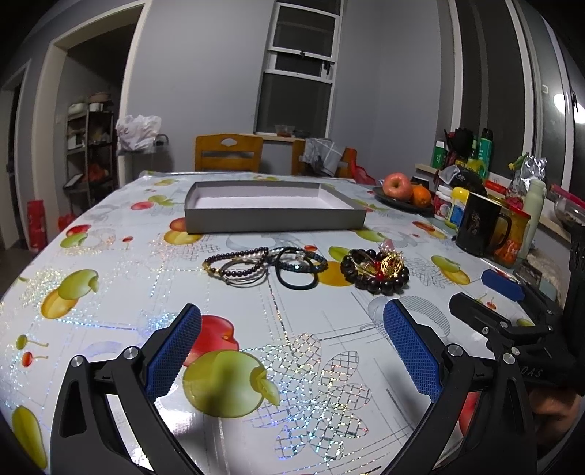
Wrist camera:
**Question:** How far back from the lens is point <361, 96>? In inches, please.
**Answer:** 53.5 in

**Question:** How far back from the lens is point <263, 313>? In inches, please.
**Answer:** 7.0 in

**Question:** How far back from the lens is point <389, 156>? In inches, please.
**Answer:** 53.2 in

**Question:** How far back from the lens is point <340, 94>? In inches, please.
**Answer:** 52.8 in

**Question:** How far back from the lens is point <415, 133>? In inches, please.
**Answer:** 42.7 in

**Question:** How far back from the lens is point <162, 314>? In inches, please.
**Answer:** 6.1 in

